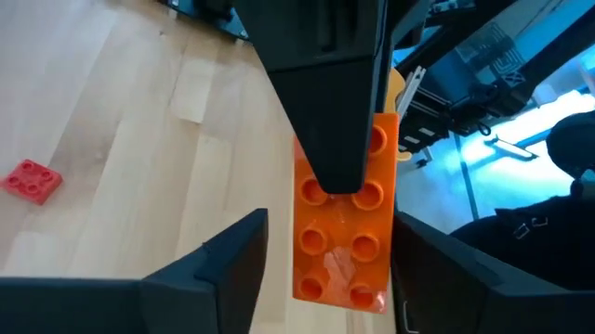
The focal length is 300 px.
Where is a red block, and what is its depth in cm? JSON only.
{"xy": [30, 179], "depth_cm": 28.4}
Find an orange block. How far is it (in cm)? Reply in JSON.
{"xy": [344, 223], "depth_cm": 9.5}
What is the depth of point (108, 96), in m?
0.37
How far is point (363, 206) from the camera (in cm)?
9.1
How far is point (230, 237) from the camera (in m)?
0.08
